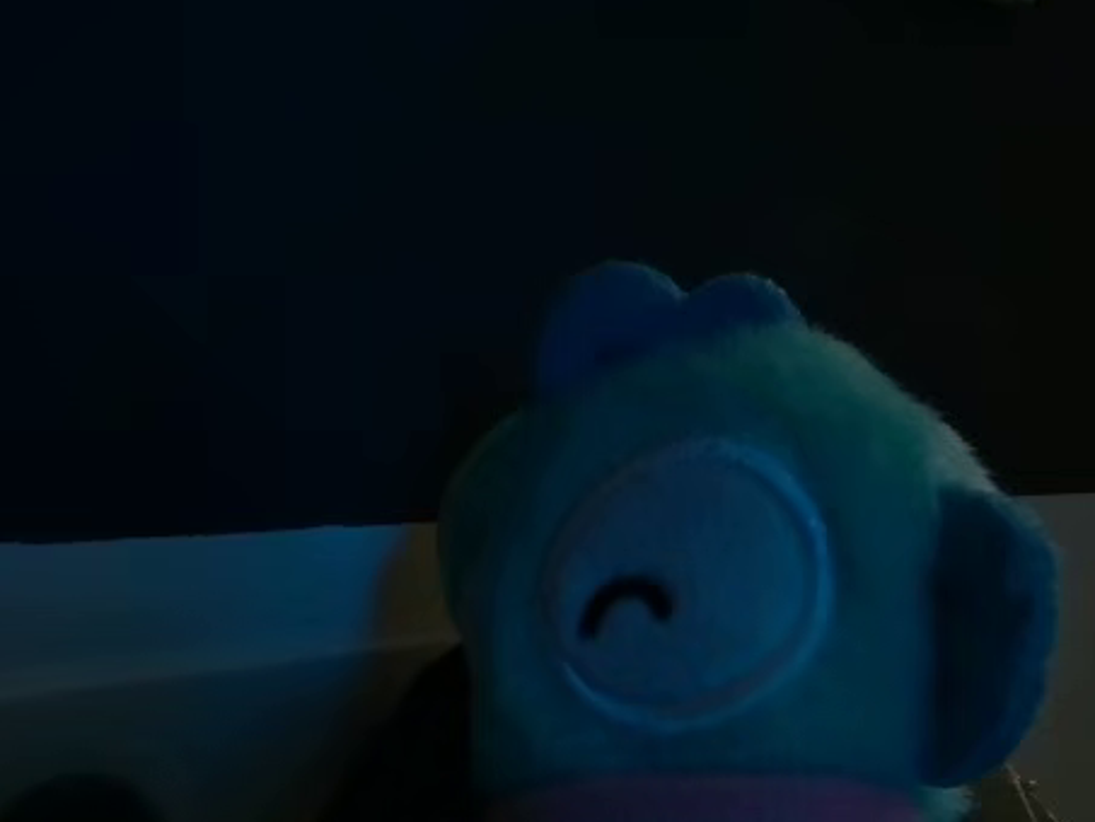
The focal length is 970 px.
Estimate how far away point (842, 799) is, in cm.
6.9
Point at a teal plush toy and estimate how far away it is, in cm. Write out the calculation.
Pixel: (752, 605)
Opposite edges: (474, 695), (1040, 695)
Span in the image = 1040 - 474 = 566 px
Real span ≈ 4.3 cm
Distance from the camera = focal length * real span / span in the image = 970 * 4.3 / 566 = 7.4 cm
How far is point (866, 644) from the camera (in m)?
0.072
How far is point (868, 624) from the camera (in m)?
0.073
